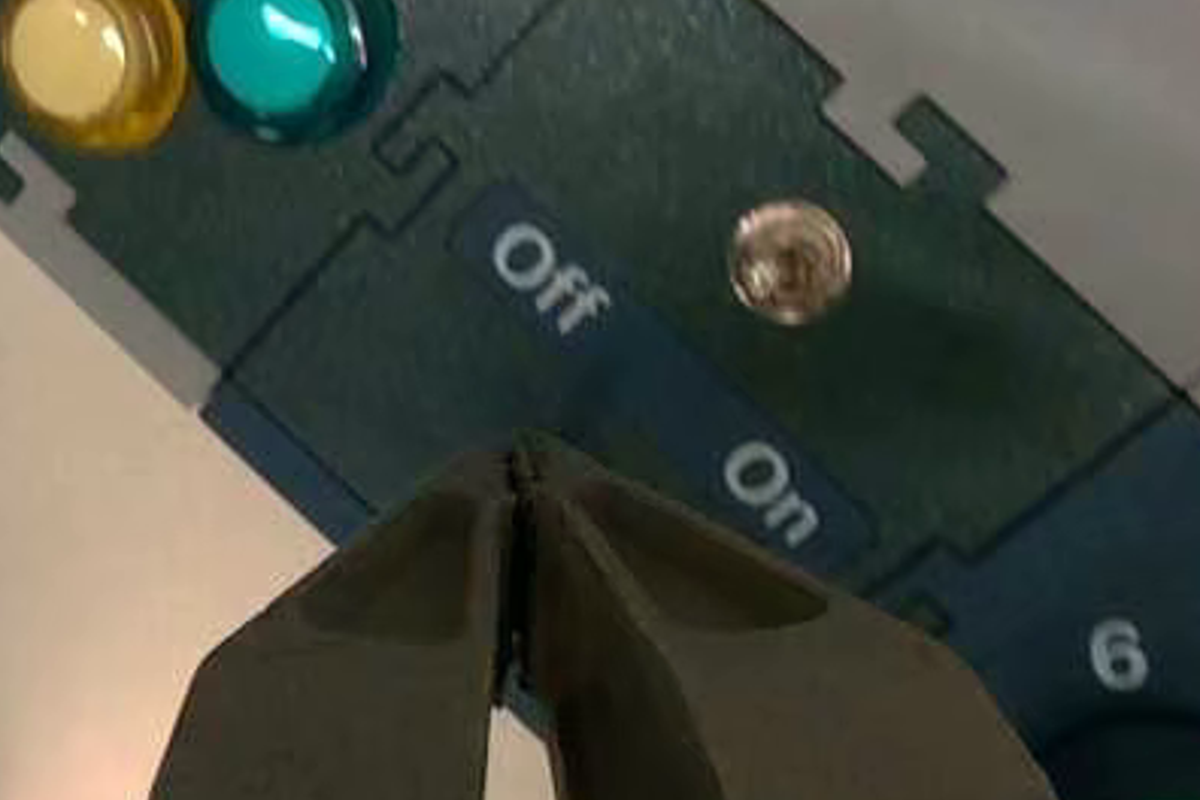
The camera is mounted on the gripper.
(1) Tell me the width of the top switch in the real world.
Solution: 1.7cm
